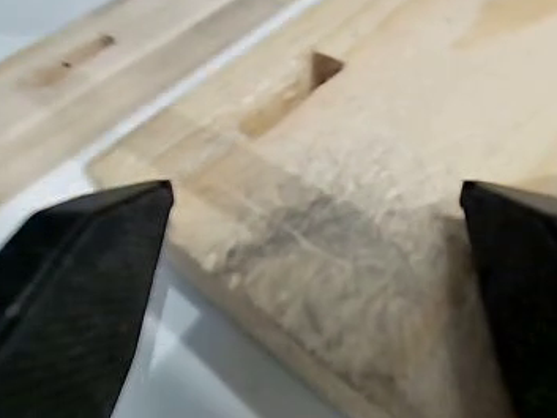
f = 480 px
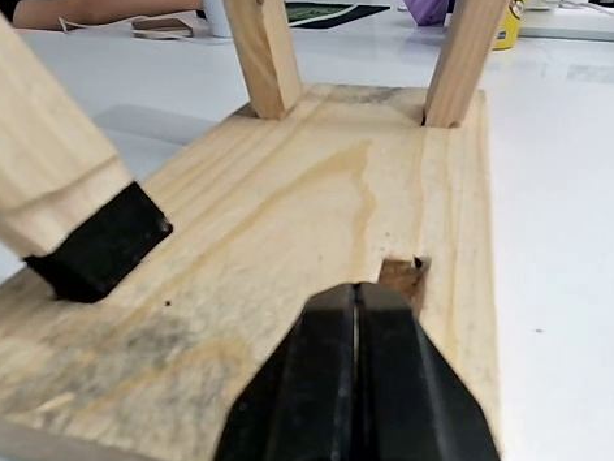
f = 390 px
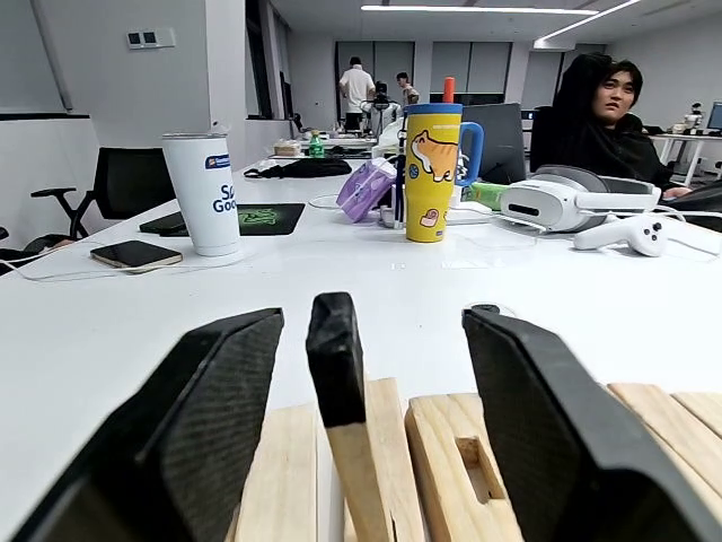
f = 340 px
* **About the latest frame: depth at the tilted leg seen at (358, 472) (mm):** 85
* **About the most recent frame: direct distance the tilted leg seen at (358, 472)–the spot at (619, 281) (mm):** 477
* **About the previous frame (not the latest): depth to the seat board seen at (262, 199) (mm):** 160
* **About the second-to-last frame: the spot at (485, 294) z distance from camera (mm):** 108
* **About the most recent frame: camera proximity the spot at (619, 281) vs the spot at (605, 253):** spot at (619, 281)
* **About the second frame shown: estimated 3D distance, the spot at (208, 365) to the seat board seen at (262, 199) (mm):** 78
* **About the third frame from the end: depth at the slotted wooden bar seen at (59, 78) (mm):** 151
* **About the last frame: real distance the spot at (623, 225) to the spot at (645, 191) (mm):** 223
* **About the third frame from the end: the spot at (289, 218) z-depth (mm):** 102
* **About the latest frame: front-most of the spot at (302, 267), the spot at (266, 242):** spot at (302, 267)
